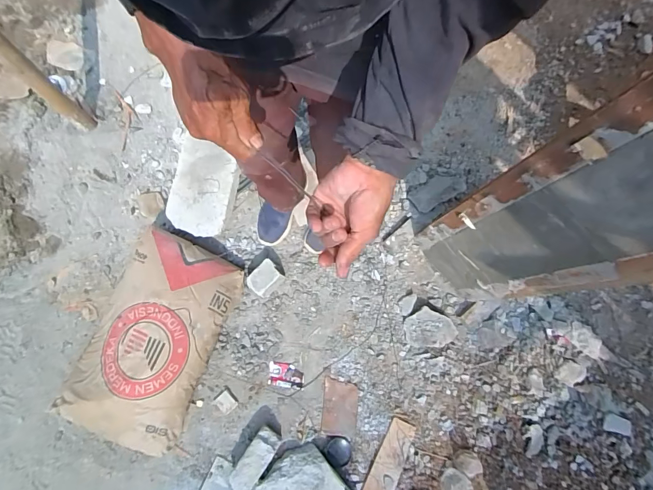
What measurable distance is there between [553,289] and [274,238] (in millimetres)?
779

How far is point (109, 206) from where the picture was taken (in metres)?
1.20

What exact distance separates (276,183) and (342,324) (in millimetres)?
496

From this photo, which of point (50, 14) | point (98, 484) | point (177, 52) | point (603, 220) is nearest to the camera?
point (177, 52)

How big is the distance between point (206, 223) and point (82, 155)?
504 mm

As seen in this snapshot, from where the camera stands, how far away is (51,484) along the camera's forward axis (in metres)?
1.01

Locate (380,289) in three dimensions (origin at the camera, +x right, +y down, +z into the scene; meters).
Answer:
(0.172, 0.143, 1.234)

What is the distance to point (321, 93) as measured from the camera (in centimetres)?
56.2

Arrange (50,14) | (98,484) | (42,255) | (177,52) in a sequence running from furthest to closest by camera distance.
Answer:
(50,14)
(42,255)
(98,484)
(177,52)

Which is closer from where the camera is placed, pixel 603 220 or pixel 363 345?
pixel 603 220

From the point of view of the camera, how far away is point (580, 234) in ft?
2.20

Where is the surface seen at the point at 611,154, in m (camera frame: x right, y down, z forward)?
(0.399, -0.128, 0.538)

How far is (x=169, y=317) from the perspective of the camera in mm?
995

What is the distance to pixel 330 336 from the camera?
1186mm

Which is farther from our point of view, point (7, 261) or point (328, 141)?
point (7, 261)

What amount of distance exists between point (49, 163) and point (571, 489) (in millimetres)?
1902

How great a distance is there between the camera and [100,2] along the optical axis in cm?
130.5

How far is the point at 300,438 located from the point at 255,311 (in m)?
0.39

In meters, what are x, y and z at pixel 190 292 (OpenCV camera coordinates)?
(-0.386, 0.133, 1.029)

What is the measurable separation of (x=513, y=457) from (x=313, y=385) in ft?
2.05

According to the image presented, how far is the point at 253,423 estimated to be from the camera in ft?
3.65

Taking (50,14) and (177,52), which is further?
(50,14)

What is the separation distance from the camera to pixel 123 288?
1.02 meters
